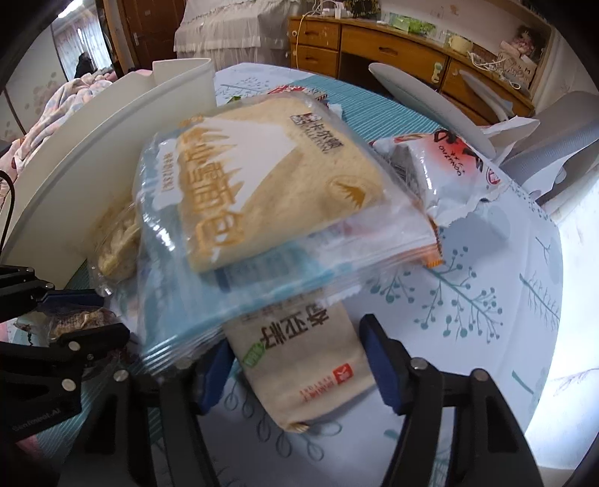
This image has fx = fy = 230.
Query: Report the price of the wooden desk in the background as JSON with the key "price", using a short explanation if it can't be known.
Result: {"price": "can't tell from the photo"}
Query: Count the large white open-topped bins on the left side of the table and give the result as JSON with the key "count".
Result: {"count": 1}
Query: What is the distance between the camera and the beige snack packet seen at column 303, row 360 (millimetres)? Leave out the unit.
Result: 97
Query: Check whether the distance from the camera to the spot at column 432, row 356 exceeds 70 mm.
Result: yes
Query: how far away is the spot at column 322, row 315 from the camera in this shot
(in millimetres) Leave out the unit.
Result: 104
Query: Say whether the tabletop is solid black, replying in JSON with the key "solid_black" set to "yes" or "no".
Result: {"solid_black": "no"}
